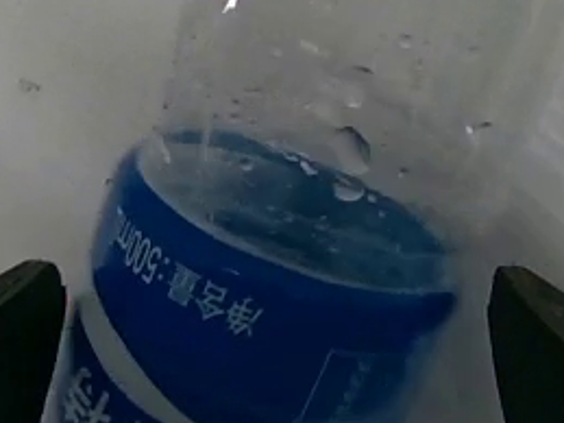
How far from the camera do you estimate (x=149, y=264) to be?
13.3 cm

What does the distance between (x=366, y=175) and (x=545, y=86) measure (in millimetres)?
40

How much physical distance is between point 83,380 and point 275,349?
3.4 centimetres

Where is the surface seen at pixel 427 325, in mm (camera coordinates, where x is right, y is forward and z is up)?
(24, 141, -19)

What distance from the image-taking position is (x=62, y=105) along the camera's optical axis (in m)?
0.193

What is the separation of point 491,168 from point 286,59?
0.155ft

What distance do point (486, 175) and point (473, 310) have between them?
2.9 cm

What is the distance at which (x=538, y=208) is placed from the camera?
170mm

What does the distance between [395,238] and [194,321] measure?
0.035 meters

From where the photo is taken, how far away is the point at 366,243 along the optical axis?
5.44 inches

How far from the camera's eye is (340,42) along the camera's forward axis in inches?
6.80

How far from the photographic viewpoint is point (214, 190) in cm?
13.9

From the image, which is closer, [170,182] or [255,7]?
[170,182]

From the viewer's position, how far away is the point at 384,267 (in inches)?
5.38

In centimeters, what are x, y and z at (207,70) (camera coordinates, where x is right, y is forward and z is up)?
(-1.6, 18.2, 3.0)

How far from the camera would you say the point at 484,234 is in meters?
0.174

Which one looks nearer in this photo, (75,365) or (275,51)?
(75,365)

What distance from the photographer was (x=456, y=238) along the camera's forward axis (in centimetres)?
17.6

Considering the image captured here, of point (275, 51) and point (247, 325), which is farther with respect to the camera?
point (275, 51)

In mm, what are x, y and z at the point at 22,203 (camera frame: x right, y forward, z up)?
(-61, 202, 2)

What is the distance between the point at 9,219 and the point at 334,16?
0.091 meters
